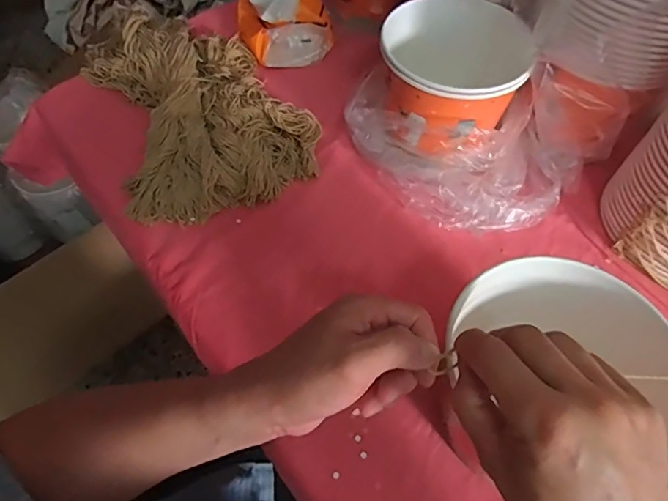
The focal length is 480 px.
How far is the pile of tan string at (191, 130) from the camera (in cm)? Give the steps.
Endpoints: (87, 46), (316, 174)
True size ≈ 33.7 cm
Size in the image = sqrt((316 - 87)^2 + (174 - 46)^2) = 262 px
Distance = focal length * true size / size in the image = 480 * 33.7 / 262 = 61.7 cm
